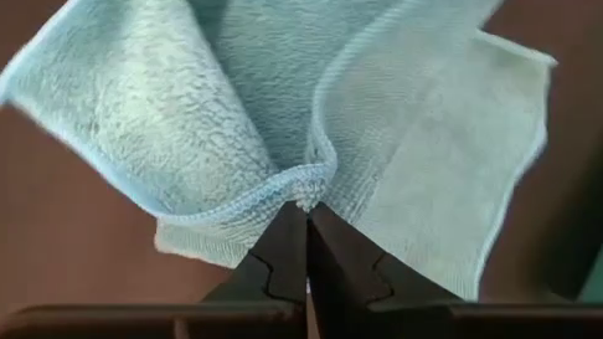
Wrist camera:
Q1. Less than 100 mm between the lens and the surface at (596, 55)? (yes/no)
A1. No.

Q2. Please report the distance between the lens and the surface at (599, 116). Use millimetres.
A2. The surface at (599, 116) sits about 224 mm away.

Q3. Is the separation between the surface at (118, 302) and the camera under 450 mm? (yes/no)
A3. Yes.

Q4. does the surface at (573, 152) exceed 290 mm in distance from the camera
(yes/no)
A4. No.

